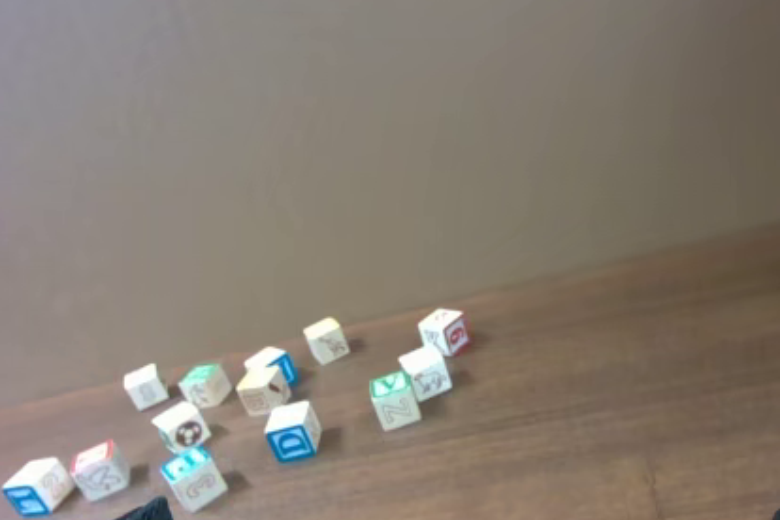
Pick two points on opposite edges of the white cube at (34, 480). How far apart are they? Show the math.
Actual size ≈ 4.0 cm
Edge pixels: (23, 467), (55, 506)
Apparent size = sqrt((55 - 23)^2 + (506 - 467)^2) = 50 px
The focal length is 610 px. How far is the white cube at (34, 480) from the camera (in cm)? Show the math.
Depth = focal length * actual size / apparent size = 610 * 4.0 / 50 = 48.8 cm
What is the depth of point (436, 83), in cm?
54.8
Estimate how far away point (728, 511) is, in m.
0.312
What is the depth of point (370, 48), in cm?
53.5
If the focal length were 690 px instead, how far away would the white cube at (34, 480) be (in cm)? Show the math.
Depth = focal length * actual size / apparent size = 690 * 4.0 / 50 = 55.2 cm
